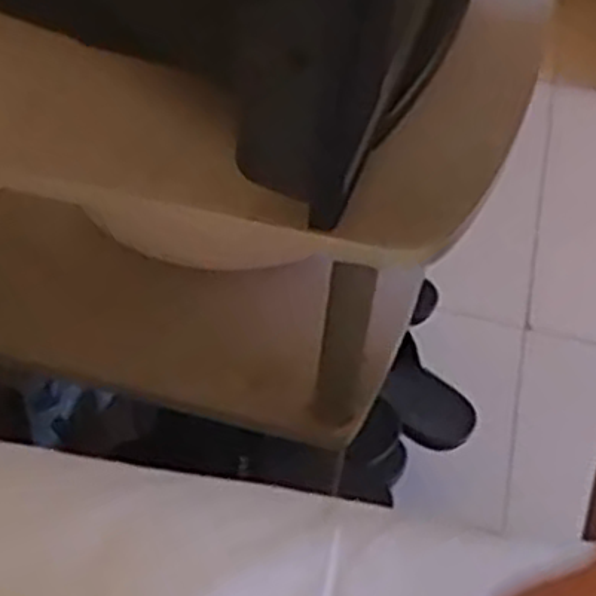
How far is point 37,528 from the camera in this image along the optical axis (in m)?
0.49

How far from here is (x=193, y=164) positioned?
55.4 centimetres

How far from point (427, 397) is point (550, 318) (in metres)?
0.30

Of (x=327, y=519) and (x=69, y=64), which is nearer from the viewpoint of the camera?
(x=327, y=519)

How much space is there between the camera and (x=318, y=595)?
0.47 m

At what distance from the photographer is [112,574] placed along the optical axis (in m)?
0.47

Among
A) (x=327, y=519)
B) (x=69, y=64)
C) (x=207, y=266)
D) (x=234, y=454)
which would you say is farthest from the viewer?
(x=234, y=454)

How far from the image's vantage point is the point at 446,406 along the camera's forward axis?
102.1 centimetres

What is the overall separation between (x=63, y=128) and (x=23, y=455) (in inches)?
7.80

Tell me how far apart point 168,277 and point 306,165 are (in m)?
0.39

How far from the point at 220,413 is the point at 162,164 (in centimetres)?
25.1

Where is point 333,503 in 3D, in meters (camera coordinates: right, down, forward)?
(0.019, 0.112, 0.533)

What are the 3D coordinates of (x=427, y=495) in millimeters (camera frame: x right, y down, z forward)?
(152, 235, 1167)

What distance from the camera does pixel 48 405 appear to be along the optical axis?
87.6 centimetres

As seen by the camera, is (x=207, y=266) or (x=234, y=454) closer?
(x=207, y=266)

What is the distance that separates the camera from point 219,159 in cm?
55.2

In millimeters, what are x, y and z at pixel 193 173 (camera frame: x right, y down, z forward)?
(-60, -71, 549)

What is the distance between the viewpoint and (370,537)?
503 mm

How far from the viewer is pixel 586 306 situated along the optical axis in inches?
49.32

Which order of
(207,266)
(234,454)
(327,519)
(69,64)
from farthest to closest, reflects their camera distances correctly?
(234,454)
(207,266)
(69,64)
(327,519)

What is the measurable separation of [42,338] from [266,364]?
0.595 feet

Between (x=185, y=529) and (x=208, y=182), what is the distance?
19.1 cm
